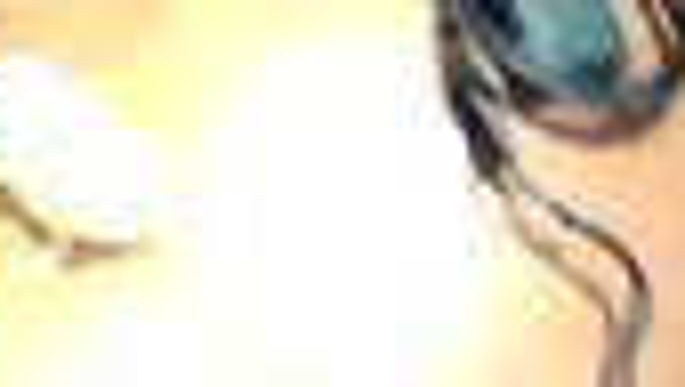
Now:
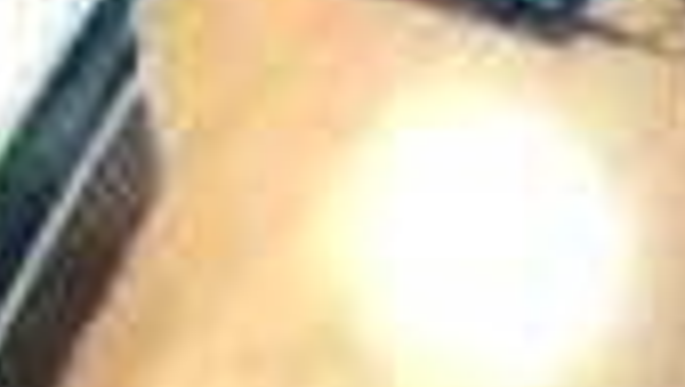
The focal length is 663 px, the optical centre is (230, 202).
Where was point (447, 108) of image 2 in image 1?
[209, 22]
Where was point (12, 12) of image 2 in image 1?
out of view
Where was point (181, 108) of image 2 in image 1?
[6, 16]
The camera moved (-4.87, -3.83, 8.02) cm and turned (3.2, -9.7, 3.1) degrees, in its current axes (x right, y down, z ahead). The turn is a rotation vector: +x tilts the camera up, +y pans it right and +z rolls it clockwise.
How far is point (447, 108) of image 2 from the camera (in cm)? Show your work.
Match in image 1: (209, 22)
Lens distortion: too large to triangulate
Depth by eye ~ 27.0 cm
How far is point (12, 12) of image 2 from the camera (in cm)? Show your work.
Match in image 1: out of view, so can't triangulate
Depth by eye ~ 16.1 cm
